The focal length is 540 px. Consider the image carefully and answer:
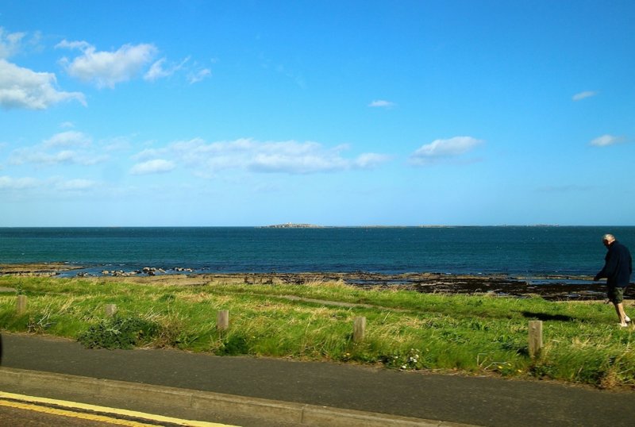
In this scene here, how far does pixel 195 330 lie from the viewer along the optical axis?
9.24 meters

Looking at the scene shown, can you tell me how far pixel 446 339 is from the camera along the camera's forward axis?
894 cm

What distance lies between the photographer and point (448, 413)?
5.67 meters

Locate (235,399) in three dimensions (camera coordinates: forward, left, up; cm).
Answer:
(602, 92, -208)

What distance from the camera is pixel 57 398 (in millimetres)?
6445

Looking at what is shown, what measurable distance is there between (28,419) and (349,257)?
64542 mm

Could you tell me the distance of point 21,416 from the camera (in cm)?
575

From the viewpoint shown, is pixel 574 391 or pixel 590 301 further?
pixel 590 301

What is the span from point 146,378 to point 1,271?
44.2 metres

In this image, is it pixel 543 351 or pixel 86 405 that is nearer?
pixel 86 405

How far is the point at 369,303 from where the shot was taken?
19.5 meters

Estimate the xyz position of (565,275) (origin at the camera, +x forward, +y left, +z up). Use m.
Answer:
(45.31, -20.86, -5.17)

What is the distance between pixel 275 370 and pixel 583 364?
13.4 ft

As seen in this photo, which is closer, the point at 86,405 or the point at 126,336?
the point at 86,405

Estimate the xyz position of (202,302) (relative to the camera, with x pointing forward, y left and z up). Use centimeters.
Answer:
(1603, 344, -266)

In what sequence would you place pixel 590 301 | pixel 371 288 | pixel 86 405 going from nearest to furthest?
pixel 86 405, pixel 590 301, pixel 371 288

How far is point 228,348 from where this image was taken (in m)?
8.50

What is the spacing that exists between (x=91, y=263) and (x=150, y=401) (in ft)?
185

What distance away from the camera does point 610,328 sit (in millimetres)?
11953

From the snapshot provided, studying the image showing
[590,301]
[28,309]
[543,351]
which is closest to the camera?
[543,351]

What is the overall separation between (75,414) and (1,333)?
214 inches

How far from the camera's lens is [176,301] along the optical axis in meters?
16.0

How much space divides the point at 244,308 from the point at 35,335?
5451mm
